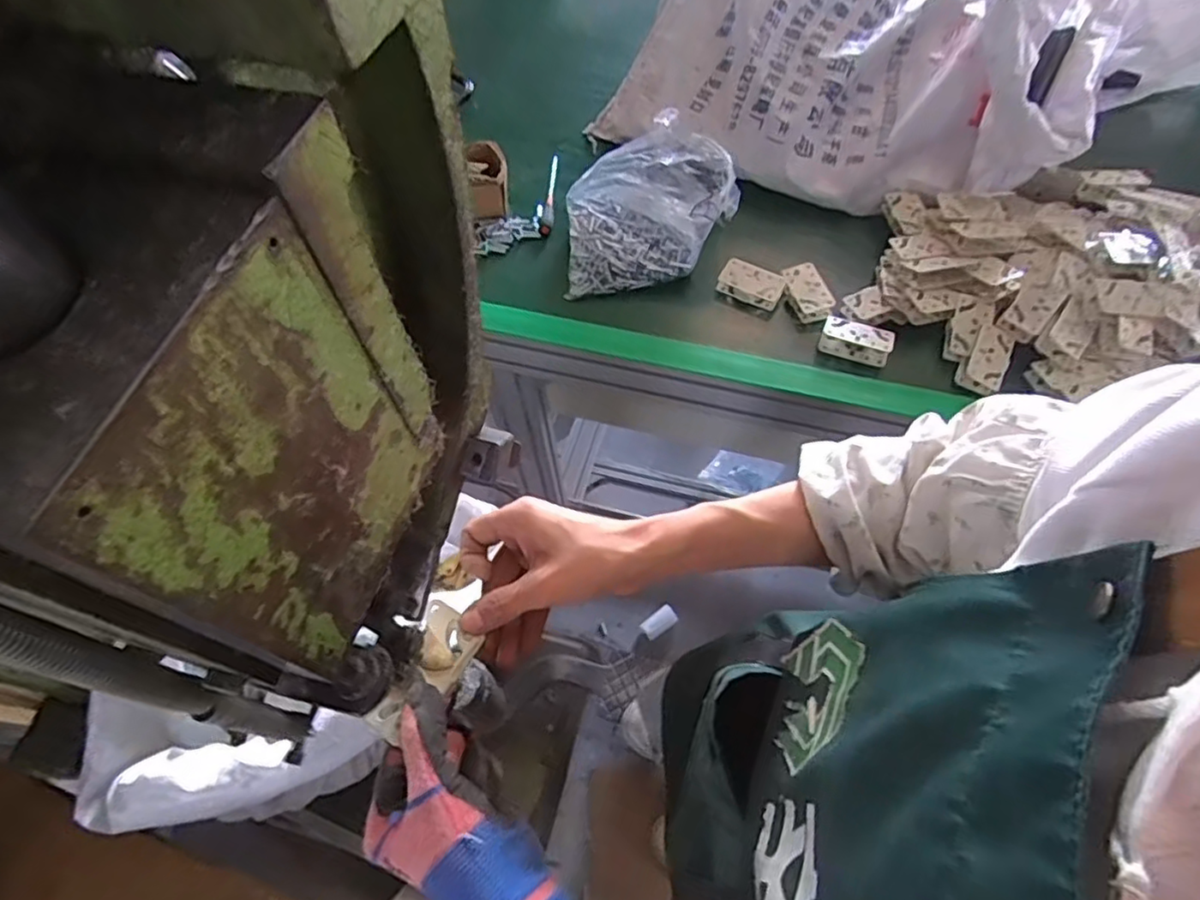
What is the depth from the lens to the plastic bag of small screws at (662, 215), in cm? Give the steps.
Edges: (665, 109), (665, 284)
Actual span parallel to the image plane ≈ 23.0 cm
Span in pixels = 284 - 109 = 175 px
Focal length ≈ 630 px
Distance from the camera = focal length · actual span / span in pixels = 630 · 23.0 / 175 = 82.8 cm
